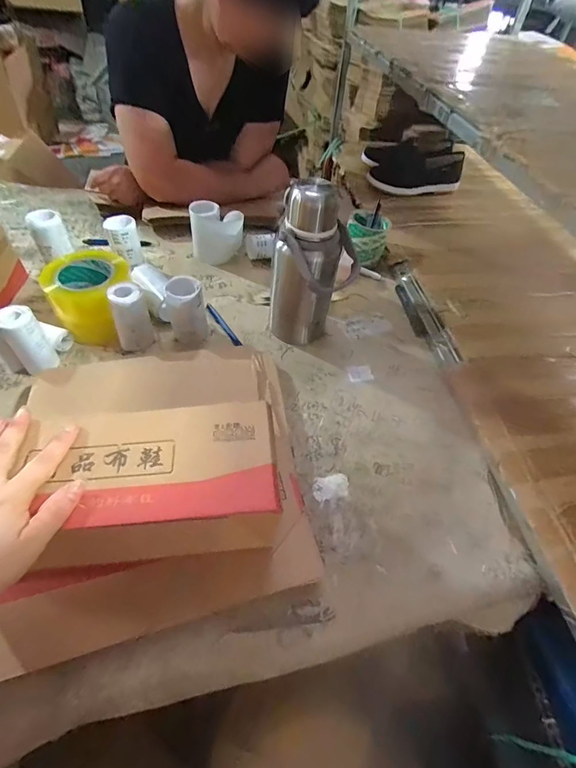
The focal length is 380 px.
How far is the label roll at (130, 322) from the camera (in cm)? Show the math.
Edge pixels: (122, 283), (141, 352)
True span: about 10.9 cm
Span in the image = sqrt((141 - 122)^2 + (352 - 283)^2) = 72 px
Depth = focal length * true span / span in the image = 380 * 10.9 / 72 = 57.5 cm
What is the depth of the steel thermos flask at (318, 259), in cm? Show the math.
Edge pixels: (313, 177), (303, 346)
True span: about 25.5 cm
Span in the image = sqrt((313 - 303)^2 + (346 - 177)^2) = 169 px
Depth = focal length * true span / span in the image = 380 * 25.5 / 169 = 57.3 cm
